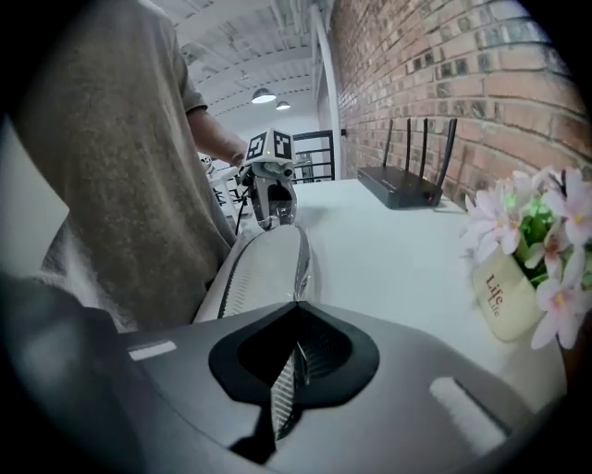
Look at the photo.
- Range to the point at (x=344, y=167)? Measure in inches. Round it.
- 64 inches
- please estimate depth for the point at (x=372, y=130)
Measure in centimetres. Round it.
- 76 centimetres
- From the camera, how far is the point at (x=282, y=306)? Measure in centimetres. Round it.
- 10 centimetres
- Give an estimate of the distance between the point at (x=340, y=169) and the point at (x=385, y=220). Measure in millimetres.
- 1517 millimetres
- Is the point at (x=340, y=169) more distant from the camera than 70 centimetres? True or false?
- True
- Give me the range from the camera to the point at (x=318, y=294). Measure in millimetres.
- 172 millimetres
